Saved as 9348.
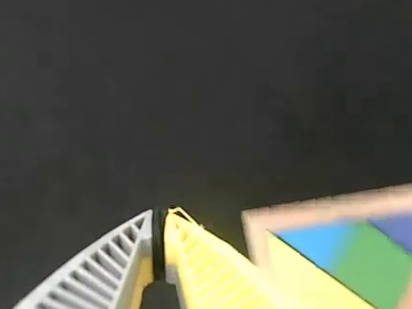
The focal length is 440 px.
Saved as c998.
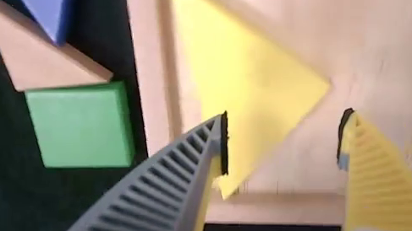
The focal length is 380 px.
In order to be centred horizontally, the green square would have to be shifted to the right.
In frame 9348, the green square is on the right.
